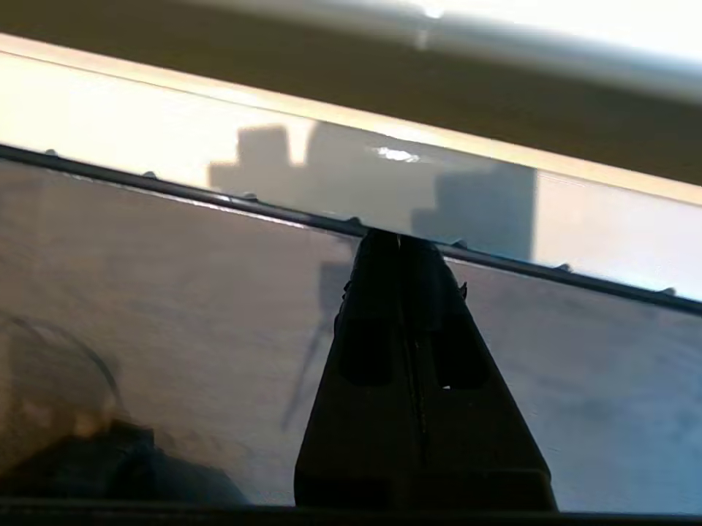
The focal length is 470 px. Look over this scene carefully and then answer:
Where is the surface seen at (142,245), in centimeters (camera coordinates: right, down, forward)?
(-23.8, -2.0, 53.6)

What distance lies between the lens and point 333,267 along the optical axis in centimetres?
52.9

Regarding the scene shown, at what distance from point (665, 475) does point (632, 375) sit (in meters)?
0.133

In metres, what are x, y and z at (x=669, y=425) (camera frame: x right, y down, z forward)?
(0.366, 0.187, 0.534)

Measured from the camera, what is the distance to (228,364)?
0.557 meters

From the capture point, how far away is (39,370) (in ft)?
1.871

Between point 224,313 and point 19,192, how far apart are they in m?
0.270

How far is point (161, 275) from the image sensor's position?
21.31 inches

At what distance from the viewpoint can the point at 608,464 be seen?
1.793 feet

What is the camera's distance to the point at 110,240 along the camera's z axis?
0.537m

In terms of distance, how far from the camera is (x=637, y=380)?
20.74 inches

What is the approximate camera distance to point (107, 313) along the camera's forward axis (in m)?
0.553

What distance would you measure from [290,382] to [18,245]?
35.4 cm

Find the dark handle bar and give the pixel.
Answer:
(174,191)

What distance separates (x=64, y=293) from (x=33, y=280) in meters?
0.040
